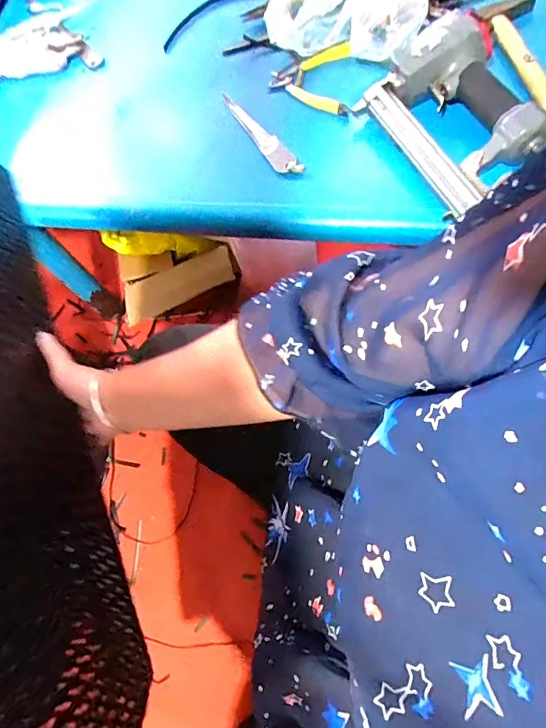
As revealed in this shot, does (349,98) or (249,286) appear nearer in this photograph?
(349,98)

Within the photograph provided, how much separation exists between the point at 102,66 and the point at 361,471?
79.6cm

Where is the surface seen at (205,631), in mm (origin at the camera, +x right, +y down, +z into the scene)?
(-132, 526, 860)

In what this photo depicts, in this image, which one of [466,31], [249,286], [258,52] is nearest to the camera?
[466,31]

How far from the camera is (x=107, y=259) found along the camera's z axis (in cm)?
121.8

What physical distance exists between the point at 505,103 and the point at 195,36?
500 mm

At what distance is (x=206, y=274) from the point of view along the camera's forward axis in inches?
38.19

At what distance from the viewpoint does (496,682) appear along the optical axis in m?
0.16

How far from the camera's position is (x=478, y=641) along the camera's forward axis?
0.563 ft

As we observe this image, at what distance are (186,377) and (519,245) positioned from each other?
27.9 cm

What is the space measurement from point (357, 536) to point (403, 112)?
506 mm

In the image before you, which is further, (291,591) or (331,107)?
(331,107)

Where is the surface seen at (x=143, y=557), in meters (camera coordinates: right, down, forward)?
(-0.274, 0.409, 0.925)

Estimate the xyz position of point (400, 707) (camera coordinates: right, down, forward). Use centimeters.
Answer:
(5.1, 13.6, 17.3)

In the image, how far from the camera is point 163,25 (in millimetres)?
779

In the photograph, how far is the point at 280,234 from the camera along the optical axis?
55.7 cm

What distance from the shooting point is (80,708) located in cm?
38.8

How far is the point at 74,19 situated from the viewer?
787mm

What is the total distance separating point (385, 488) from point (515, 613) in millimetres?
72

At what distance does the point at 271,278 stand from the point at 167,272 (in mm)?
259

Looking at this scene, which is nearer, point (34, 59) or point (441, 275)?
point (441, 275)

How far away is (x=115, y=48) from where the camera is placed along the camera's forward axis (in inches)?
29.28

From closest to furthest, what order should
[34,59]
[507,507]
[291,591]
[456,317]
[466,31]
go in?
[507,507]
[456,317]
[291,591]
[466,31]
[34,59]
